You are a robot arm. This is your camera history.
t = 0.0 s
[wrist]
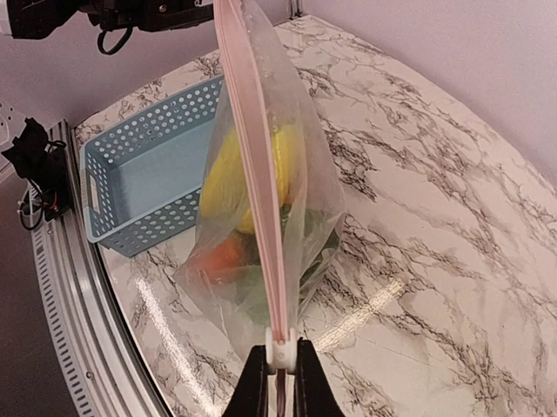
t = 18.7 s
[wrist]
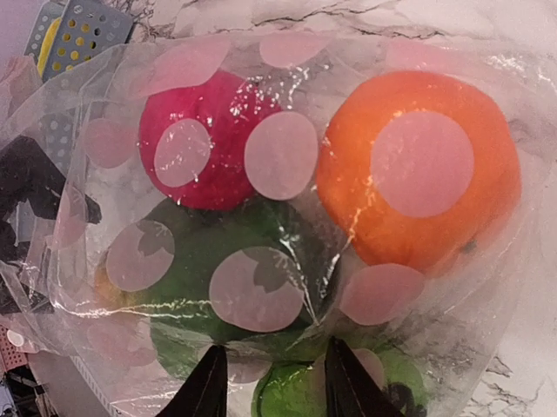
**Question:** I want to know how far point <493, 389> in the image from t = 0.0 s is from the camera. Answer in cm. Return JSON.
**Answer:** {"value_cm": 25.7}

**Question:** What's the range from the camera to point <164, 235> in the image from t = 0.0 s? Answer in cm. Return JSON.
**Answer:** {"value_cm": 40.3}

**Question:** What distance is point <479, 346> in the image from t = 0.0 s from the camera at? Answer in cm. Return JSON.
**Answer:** {"value_cm": 29.0}

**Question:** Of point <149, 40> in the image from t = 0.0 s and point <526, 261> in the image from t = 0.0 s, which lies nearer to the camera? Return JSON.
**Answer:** {"value": "point <526, 261> in the image from t = 0.0 s"}

